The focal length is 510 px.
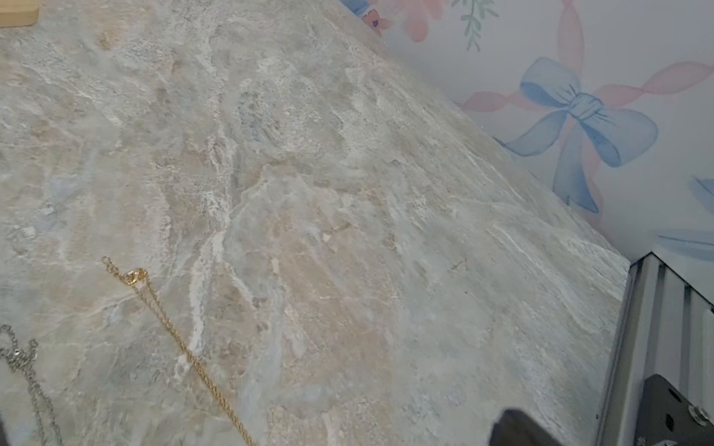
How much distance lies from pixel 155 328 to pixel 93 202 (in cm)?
7.8

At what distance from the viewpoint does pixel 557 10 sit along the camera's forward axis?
59.3cm

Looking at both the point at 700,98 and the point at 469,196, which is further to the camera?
the point at 700,98

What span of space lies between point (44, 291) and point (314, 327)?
0.150 m

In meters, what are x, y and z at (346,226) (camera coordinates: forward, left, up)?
(0.378, 0.011, -0.001)

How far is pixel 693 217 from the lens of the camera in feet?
2.013

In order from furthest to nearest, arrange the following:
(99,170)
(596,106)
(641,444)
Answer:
1. (596,106)
2. (641,444)
3. (99,170)

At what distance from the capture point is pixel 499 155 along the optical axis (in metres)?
0.596

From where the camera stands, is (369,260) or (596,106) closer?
(369,260)

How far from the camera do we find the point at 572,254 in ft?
1.783

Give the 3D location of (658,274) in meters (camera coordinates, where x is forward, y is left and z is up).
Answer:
(0.623, -0.306, -0.043)

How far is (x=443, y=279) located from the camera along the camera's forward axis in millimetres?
409

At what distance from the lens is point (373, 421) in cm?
29.7

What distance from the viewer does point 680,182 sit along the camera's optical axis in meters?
0.605

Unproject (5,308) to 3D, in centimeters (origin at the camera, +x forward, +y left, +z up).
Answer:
(21.0, 15.8, -3.7)

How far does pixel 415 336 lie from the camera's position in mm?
355

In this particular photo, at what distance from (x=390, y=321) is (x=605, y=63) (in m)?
0.409

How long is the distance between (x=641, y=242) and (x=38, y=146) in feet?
2.040

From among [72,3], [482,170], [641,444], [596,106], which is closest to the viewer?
[72,3]

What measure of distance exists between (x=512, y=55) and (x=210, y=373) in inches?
20.53

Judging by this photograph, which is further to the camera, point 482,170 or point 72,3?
point 482,170

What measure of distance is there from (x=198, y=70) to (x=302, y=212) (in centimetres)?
14.4

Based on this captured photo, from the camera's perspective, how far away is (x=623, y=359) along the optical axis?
47.8cm
